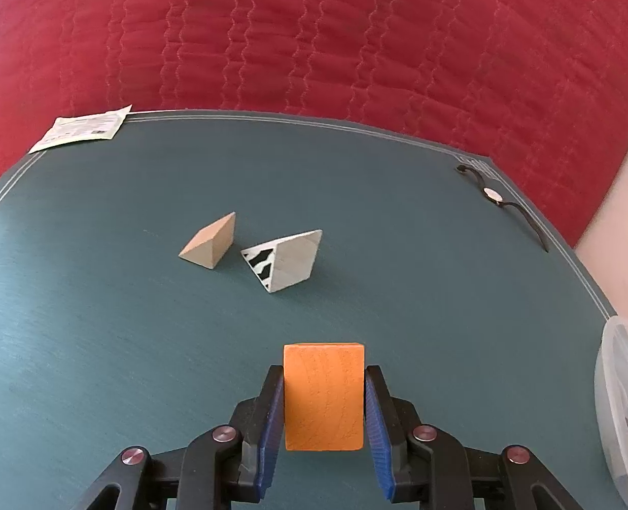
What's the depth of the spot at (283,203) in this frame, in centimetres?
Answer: The depth is 26.4 centimetres.
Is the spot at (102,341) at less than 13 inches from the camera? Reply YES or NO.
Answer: YES.
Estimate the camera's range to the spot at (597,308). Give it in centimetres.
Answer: It's 25.7 centimetres away.
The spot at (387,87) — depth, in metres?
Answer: I'd say 0.448 metres.
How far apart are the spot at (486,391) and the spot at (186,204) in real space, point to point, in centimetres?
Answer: Estimated: 25.9 centimetres.
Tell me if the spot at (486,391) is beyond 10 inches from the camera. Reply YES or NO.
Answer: NO.
